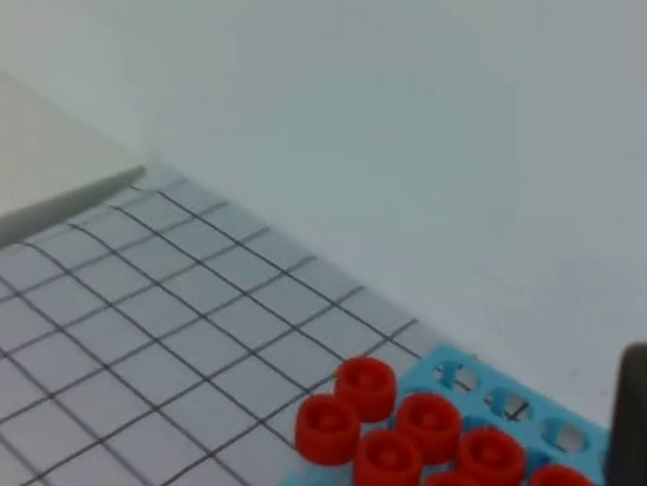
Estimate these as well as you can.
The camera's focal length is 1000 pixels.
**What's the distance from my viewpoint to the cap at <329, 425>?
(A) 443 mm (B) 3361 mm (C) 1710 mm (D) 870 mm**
A

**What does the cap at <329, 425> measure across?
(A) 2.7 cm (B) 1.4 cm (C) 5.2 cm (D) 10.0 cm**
A

